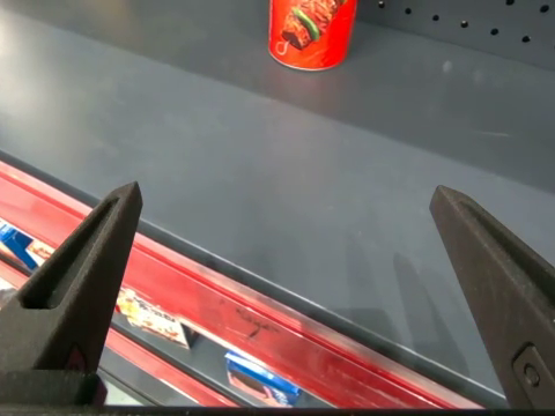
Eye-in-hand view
### Which is farther away in this picture, pixel (119, 51) or pixel (182, 229)?
pixel (119, 51)

### Which is farther away in this picture, pixel (45, 50) or pixel (172, 172)?
pixel (45, 50)

### Which is farther away in this picture, pixel (220, 74) or pixel (209, 20)?
pixel (209, 20)

